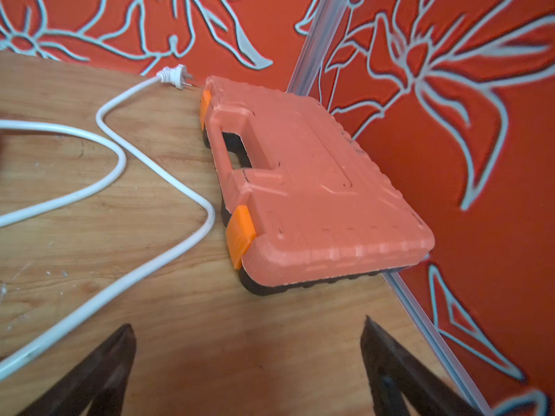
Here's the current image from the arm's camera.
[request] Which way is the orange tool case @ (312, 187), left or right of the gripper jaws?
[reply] From what I can see, right.
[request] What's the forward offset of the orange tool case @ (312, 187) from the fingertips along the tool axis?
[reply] The orange tool case @ (312, 187): 0.129 meters.
